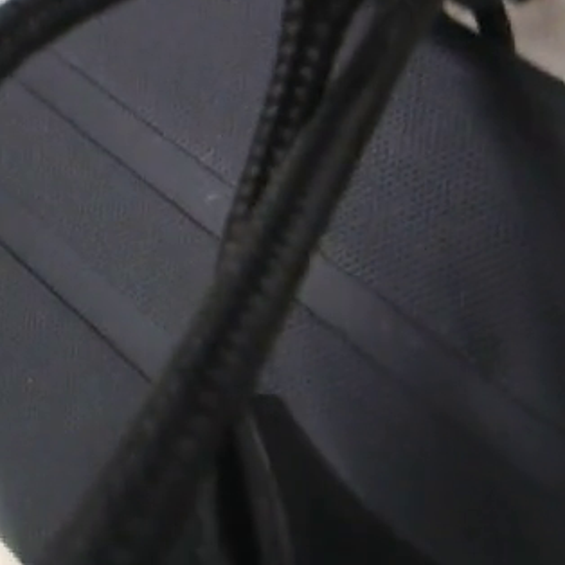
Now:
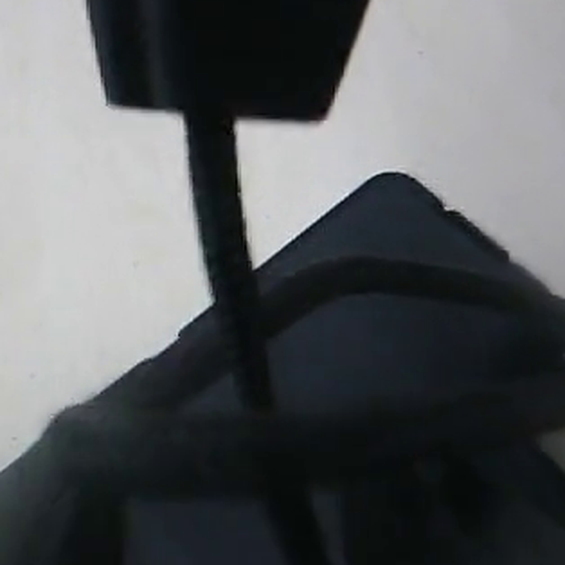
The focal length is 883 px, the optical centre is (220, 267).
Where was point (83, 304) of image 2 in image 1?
out of view
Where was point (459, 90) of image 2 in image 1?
out of view
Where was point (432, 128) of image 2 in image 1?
out of view
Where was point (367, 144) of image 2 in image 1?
out of view
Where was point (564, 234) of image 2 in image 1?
out of view
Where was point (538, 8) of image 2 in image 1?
out of view
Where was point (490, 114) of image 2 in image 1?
out of view
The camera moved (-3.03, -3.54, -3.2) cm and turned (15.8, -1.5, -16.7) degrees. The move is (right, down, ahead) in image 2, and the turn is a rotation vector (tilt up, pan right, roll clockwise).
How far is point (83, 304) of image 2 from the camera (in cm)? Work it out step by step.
Same point in image 1: out of view, so can't triangulate
Depth by eye ~ 41.9 cm
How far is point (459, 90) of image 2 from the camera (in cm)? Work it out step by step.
Same point in image 1: out of view, so can't triangulate
Depth by eye ~ 40.5 cm
